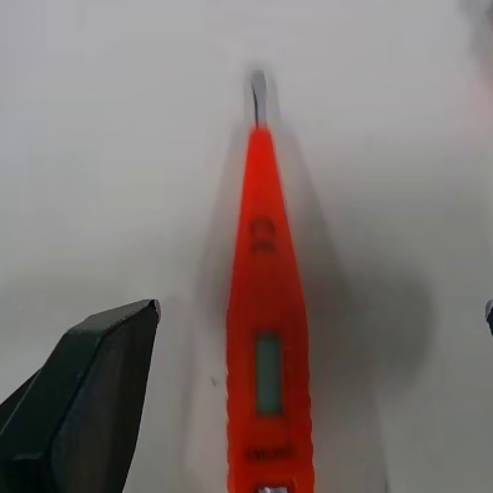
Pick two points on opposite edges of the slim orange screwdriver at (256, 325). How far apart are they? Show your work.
Real span ≈ 1.6 cm
Edges: (228, 326), (306, 324)
Span in pixels = √((306 − 228)² + (326 − 324)²) = 78 px
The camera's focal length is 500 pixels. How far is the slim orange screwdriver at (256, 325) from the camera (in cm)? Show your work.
Distance = focal length × real span / span in pixels = 500 × 1.6 / 78 = 10.3 cm
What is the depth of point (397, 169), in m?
0.121
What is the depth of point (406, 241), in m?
0.117
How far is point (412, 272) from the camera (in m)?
0.115
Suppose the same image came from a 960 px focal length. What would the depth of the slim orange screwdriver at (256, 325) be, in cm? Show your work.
Distance = focal length × real span / span in pixels = 960 × 1.6 / 78 = 19.7 cm
